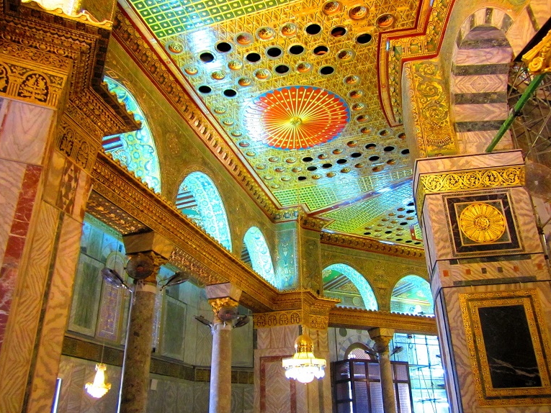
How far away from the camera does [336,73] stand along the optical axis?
21.5 feet

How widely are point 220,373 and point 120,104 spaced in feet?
16.3

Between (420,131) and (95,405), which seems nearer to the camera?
(420,131)

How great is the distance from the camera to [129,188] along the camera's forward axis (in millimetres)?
5245

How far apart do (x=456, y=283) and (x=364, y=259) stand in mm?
7900

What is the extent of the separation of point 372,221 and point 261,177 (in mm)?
3544

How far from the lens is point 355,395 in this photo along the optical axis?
42.1 feet

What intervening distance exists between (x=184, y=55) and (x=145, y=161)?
144 cm

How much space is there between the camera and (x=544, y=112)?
6.50 m

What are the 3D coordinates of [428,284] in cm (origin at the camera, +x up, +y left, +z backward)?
(-210, -411, -1288)

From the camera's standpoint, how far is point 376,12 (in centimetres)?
561

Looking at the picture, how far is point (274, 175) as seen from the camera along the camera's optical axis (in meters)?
9.07

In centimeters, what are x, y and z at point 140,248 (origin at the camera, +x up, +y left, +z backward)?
(-51, 163, -575)

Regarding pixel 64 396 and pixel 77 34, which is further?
pixel 64 396

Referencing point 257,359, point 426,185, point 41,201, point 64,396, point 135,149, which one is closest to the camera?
point 41,201

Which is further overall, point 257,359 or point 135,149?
point 257,359

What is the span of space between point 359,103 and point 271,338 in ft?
16.4

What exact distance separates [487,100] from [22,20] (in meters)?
4.40

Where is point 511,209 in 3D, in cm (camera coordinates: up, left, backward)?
(-3, -222, -452)

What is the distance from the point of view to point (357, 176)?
921 centimetres

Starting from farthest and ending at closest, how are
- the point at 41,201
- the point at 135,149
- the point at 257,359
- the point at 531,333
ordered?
the point at 257,359 → the point at 135,149 → the point at 531,333 → the point at 41,201

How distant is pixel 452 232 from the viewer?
4.59 metres

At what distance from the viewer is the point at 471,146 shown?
497 cm
